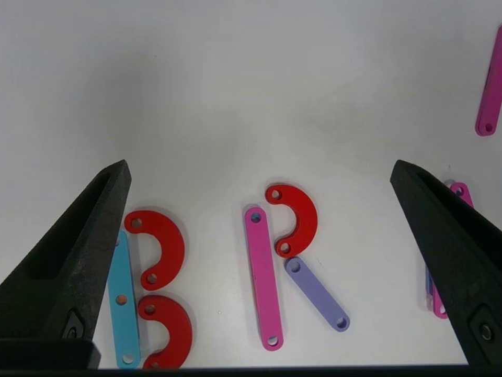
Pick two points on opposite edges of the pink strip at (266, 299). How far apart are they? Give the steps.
True size ≈ 13.2 cm
Opposite edges: (254, 207), (273, 350)
Apparent size = √((273 − 254)² + (350 − 207)²) = 144 px
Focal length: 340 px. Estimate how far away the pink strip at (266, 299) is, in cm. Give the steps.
Distance = focal length × true size ÷ apparent size = 340 × 13.2 ÷ 144 = 31.2 cm
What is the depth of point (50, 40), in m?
0.30
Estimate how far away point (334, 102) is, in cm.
33.4
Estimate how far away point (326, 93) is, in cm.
33.4
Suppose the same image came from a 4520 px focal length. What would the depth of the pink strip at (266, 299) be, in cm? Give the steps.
Distance = focal length × true size ÷ apparent size = 4520 × 13.2 ÷ 144 = 414.3 cm
